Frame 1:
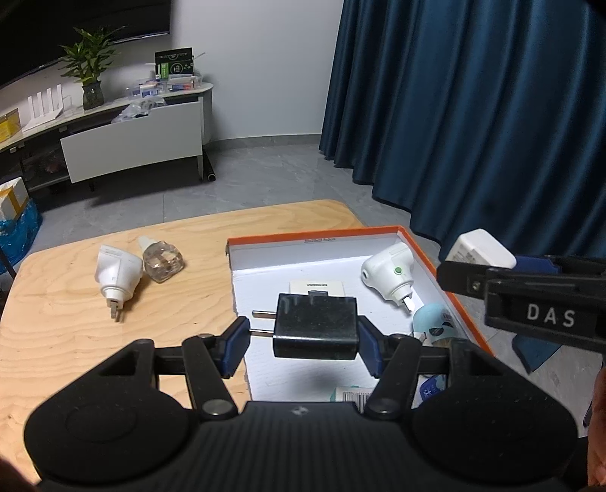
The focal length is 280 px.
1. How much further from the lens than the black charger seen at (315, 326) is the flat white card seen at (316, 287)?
Approx. 6.1 inches.
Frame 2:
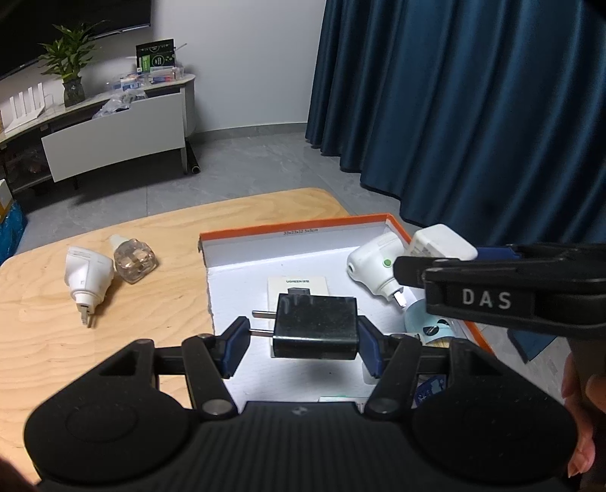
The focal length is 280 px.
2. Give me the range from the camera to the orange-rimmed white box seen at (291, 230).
Approx. 12.1 inches.
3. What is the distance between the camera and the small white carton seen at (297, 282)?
Approx. 10.6 inches.
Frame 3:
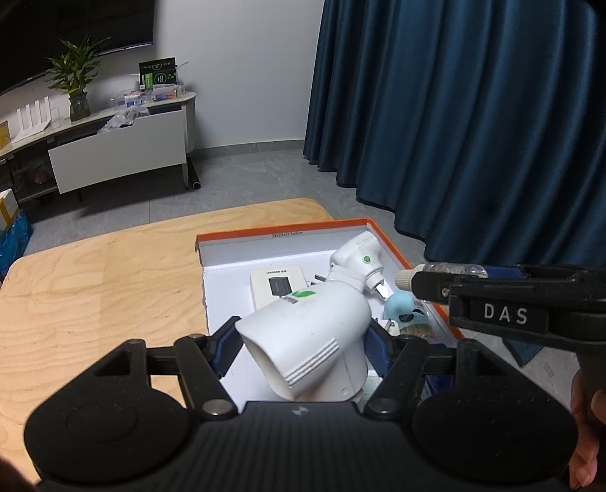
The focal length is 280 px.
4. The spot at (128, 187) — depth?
Approx. 48.0 inches.
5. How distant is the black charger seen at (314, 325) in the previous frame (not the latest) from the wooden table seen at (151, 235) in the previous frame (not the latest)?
Approx. 11.6 inches.
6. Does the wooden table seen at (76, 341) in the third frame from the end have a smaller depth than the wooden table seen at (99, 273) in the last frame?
Yes.
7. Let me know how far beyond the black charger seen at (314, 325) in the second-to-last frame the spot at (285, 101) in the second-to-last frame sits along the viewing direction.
Approx. 53.4 inches.
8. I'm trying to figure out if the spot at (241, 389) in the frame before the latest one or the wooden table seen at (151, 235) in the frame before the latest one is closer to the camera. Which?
The spot at (241, 389) in the frame before the latest one.
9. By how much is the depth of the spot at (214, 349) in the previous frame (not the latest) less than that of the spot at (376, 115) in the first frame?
41.4 inches.
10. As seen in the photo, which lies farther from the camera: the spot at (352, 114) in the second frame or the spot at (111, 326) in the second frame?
The spot at (352, 114) in the second frame.
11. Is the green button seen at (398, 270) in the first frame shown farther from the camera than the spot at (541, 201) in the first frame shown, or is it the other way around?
The spot at (541, 201) in the first frame shown.
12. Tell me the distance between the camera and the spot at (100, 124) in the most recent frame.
Approx. 33.7 inches.
